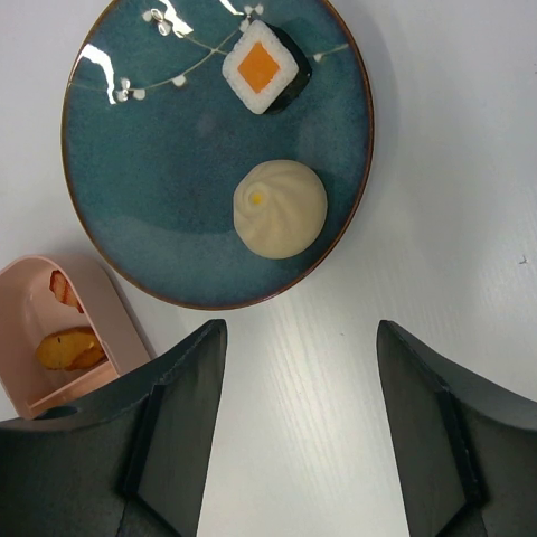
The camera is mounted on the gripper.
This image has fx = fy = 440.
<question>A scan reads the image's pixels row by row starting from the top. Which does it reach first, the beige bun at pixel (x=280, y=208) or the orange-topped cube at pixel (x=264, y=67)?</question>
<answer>The orange-topped cube</answer>
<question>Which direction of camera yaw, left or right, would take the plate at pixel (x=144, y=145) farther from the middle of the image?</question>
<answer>Right</answer>
